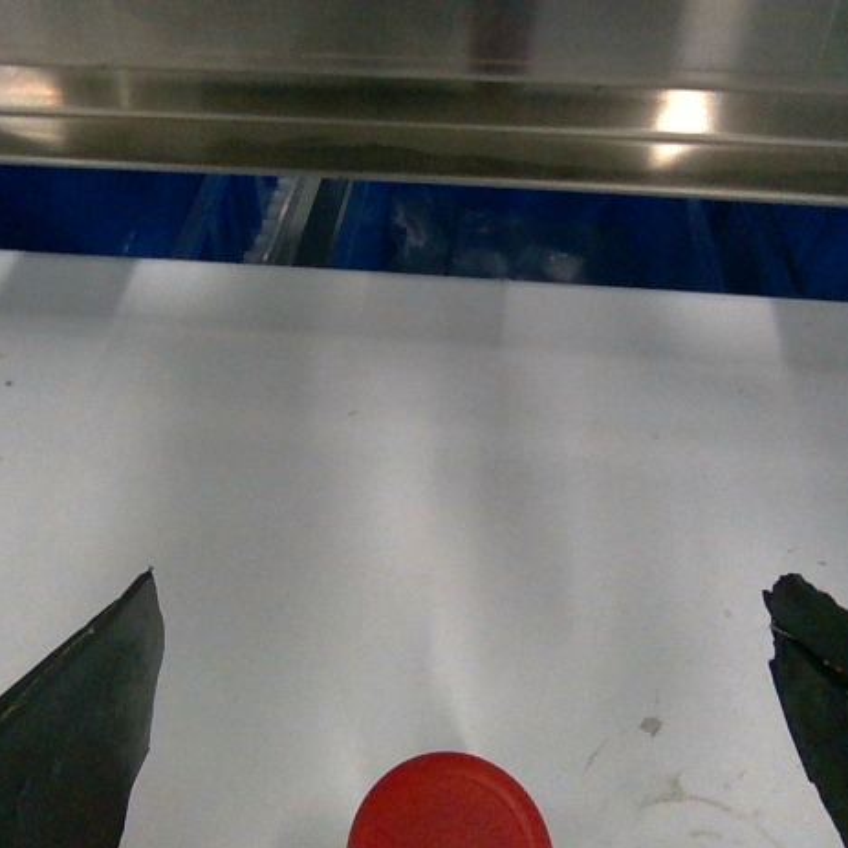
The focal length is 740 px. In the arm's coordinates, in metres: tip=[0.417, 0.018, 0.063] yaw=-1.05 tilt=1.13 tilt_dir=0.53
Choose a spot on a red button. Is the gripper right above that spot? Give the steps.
Red button: at (444, 815)
Where the gripper would land: (442, 796)
Gap right in the image ≈ -0.002 m
Gap up in the image ≈ -0.016 m
Image right, in the arm's axes = (cos(yaw), sin(yaw)) = (cos(-1.05), sin(-1.05)) = (0.498, -0.867)
Image up, in the arm's axes = (-sin(yaw), cos(yaw)) = (0.867, 0.498)
Move = gap right × image right + gap up × image up = -0.002 × (0.498, -0.867) + (-0.016) × (0.867, 0.498) = (-0.015, -0.006) m
Goal = tip + move = (0.417, 0.018) + (-0.015, -0.006) = (0.402, 0.012) m
Length of the move = √((-0.015)² + (-0.006)²) = 0.016 m
Lined up (within 0.02 m)? 0.016 < 0.02, so yes
